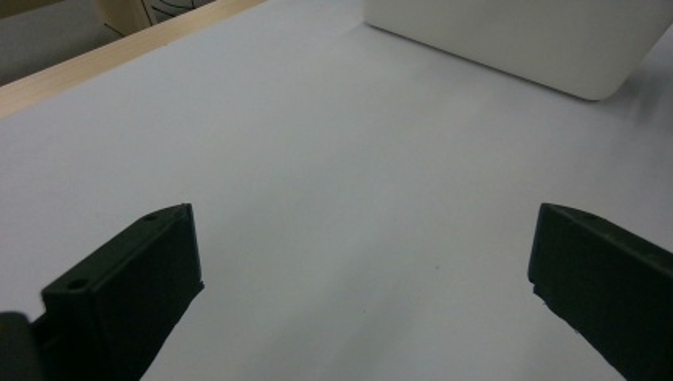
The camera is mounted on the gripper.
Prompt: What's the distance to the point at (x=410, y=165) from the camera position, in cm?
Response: 26.1 cm.

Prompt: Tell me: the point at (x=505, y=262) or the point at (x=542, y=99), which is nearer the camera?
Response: The point at (x=505, y=262).

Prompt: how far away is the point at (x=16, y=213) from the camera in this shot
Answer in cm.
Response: 22.4 cm.

